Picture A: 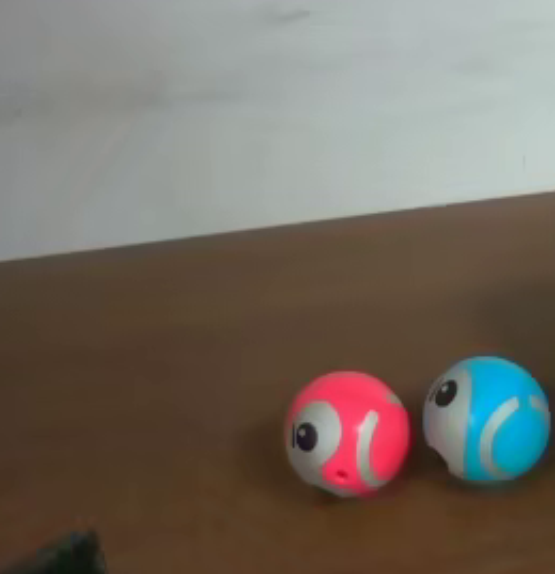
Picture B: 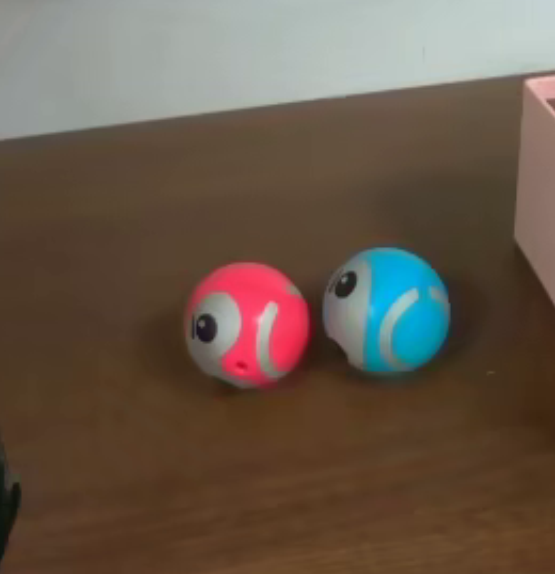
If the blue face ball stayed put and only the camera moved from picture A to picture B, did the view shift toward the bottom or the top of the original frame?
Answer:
The bottom
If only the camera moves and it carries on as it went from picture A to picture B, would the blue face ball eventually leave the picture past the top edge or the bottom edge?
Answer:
The top edge
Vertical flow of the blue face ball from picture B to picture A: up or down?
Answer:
Down
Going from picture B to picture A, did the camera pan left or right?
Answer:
Left
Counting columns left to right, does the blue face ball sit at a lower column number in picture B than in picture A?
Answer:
Yes
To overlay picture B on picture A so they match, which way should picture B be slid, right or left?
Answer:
Right
